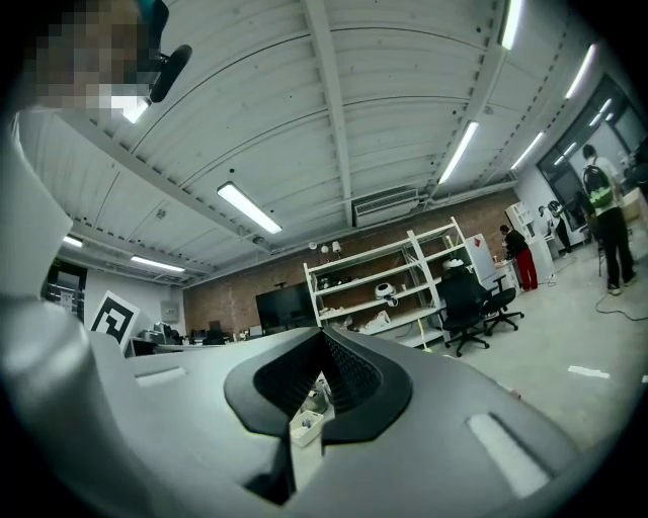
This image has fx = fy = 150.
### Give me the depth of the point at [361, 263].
Roughly 3094 mm.

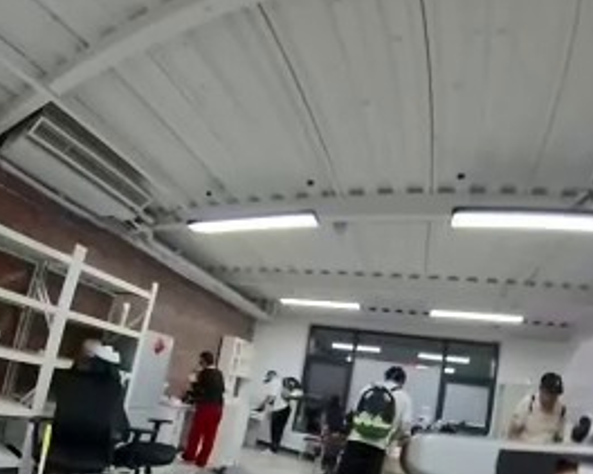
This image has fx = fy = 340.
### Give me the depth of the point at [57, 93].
Roughly 1756 mm.

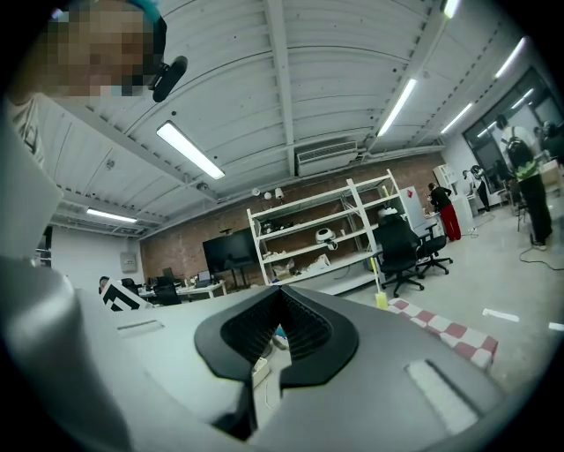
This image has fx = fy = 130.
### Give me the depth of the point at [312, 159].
Roughly 2349 mm.

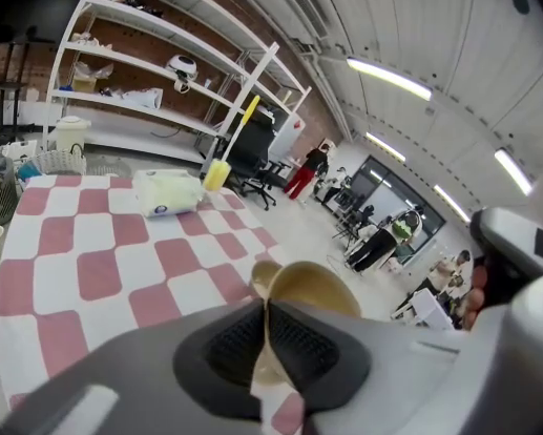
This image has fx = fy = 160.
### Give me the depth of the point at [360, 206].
Roughly 5088 mm.

